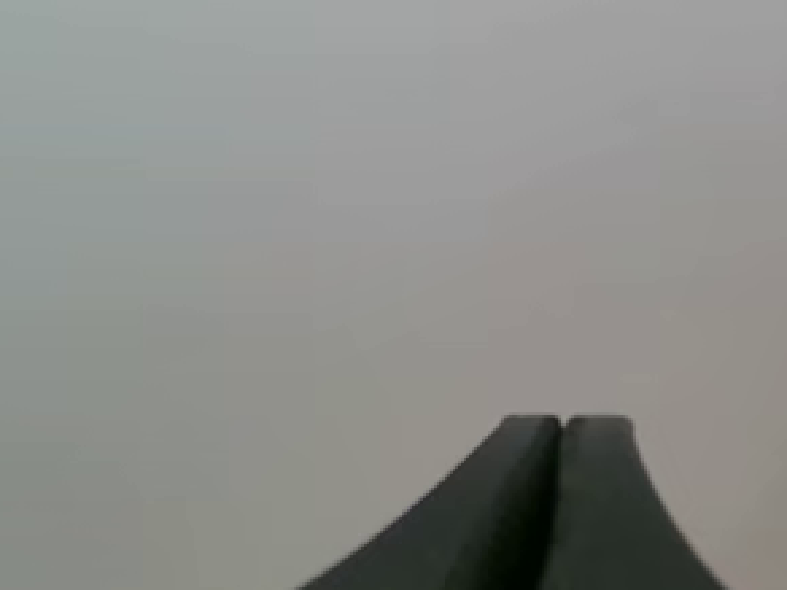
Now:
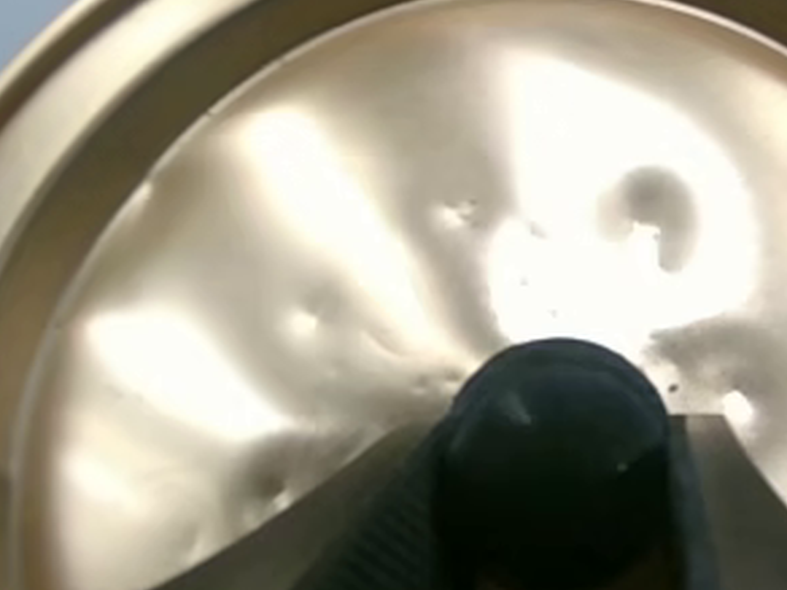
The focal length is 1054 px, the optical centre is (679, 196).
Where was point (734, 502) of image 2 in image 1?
on the gripper
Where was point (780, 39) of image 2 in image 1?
out of view
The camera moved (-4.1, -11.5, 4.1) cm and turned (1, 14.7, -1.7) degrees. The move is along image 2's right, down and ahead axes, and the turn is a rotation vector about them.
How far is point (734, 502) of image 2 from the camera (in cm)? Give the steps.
In image 1: it moves with the camera, so can't triangulate
Estimated depth: about 9.5 cm
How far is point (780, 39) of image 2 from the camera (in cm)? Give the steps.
In image 1: out of view, so can't triangulate
Estimated depth: about 15.8 cm
